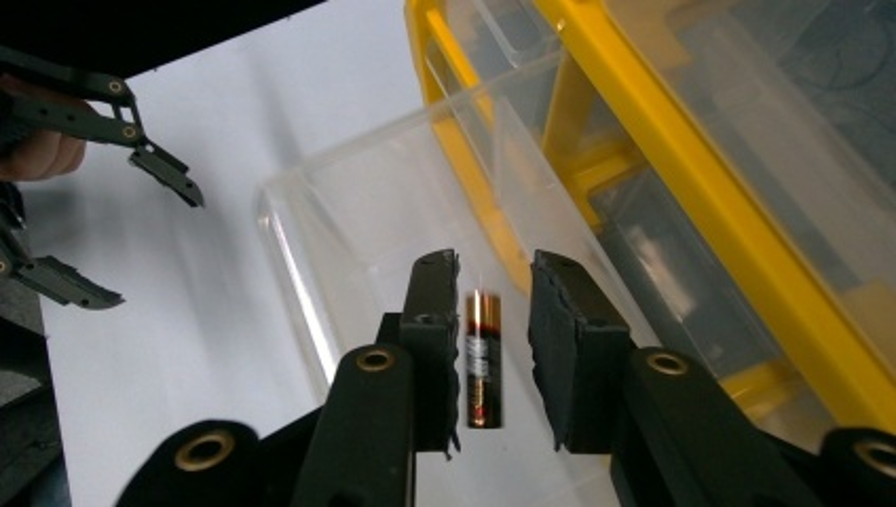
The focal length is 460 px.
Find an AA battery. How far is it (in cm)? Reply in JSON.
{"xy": [482, 303], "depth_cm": 10.9}
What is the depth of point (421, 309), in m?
0.081
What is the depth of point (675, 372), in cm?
6.7
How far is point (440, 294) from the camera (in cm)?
8.7
